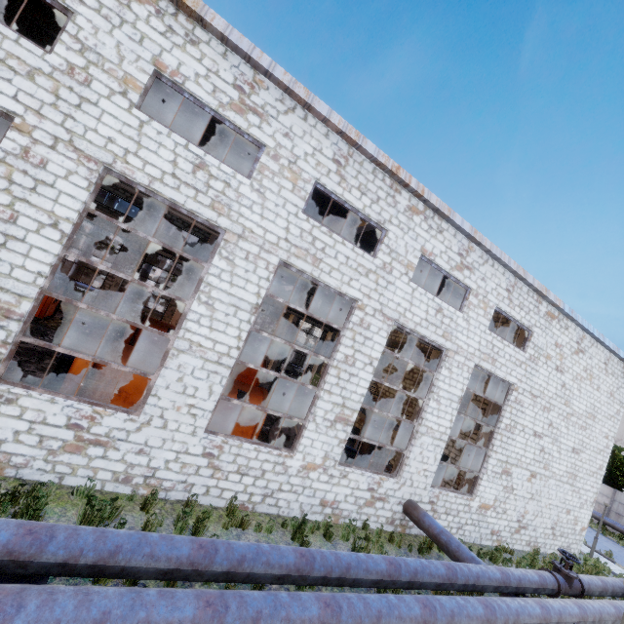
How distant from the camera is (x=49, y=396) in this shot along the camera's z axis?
6.87 meters

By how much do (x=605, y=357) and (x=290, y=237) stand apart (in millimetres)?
18781

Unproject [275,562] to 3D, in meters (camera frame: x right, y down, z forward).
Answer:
(-0.67, 4.55, 5.68)

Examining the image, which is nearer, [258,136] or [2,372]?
[2,372]

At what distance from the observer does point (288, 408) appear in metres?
21.7

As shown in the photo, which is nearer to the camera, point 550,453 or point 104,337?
point 104,337

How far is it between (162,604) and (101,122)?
28.8 feet

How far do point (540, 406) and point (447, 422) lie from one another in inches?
237

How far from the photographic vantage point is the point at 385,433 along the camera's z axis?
1975 centimetres

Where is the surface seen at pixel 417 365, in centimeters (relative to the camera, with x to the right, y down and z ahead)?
(386, 194, 1139)

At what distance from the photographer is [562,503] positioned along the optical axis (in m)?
16.1

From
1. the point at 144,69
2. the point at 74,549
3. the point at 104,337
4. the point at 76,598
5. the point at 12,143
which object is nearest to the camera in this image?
the point at 76,598

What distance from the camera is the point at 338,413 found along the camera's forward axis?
32.7 feet

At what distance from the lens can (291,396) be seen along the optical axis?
83.6 ft

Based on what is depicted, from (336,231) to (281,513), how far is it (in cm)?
1186

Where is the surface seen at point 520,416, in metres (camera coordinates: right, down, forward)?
(9.34, 4.70, 14.00)

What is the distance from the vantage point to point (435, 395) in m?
11.7

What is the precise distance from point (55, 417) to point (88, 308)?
2489mm

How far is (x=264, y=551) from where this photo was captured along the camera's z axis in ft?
18.7

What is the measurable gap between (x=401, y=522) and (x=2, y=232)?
14305 mm

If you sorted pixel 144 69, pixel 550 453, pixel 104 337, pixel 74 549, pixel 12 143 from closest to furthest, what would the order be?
pixel 74 549 < pixel 12 143 < pixel 144 69 < pixel 104 337 < pixel 550 453

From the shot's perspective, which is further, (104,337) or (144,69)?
(104,337)

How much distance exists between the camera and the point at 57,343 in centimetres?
1484
